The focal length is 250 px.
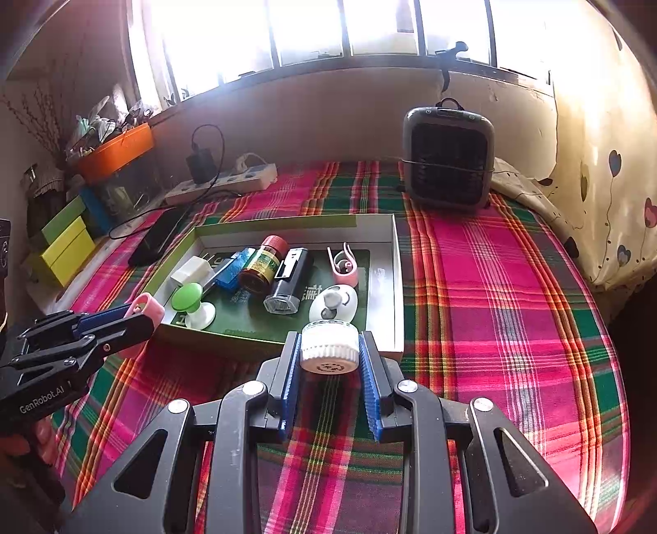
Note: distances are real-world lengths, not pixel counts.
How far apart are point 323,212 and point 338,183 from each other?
3.81 inches

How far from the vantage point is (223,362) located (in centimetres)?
18.6

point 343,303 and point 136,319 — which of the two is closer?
point 136,319

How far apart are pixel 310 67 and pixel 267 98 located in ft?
0.360

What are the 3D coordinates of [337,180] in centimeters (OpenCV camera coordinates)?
(1.7, -16.2, 40.9)

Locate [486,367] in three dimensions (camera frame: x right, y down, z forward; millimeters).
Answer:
(117, 67, 150)

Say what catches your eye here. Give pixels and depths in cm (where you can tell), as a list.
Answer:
- small white-capped jar [329, 352]: 10.2 cm
- orange bin [116, 153]
- plaid cloth [493, 288]: 20.1 cm
- small grey heater [448, 160]: 25.6 cm

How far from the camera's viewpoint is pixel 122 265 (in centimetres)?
32.9

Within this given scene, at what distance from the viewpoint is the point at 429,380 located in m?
0.153

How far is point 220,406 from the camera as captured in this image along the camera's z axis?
0.224ft

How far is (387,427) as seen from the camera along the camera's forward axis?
0.066 m

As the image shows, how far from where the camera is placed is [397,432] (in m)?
0.066

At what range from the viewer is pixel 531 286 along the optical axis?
0.193m

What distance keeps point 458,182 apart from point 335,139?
27.9 cm

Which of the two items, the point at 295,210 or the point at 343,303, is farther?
the point at 295,210

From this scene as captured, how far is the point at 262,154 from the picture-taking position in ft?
1.620

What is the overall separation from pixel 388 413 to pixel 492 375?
0.414 ft

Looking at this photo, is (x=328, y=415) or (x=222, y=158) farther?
(x=222, y=158)
